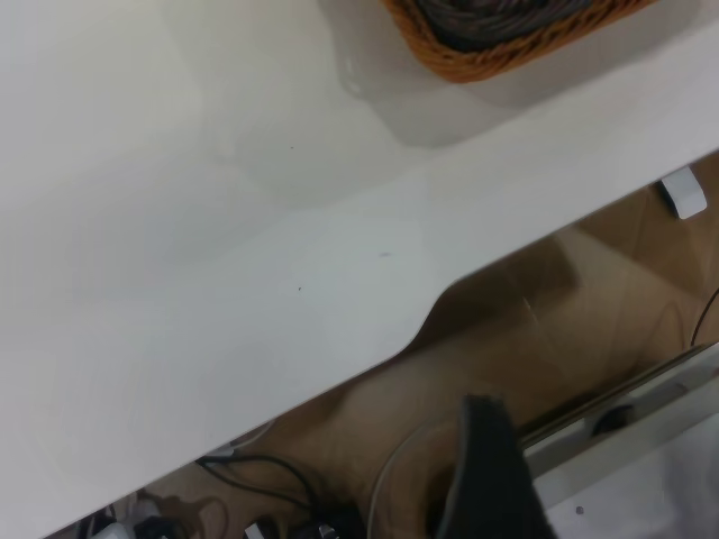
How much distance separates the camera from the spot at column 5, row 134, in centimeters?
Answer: 45.2 cm
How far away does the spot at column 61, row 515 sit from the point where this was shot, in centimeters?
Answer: 41.3 cm
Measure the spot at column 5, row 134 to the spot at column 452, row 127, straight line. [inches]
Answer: 11.5 in
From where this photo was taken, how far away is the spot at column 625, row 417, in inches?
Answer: 31.6 in
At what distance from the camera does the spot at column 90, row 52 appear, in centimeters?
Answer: 46.3 cm
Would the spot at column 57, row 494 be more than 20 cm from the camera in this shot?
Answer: Yes
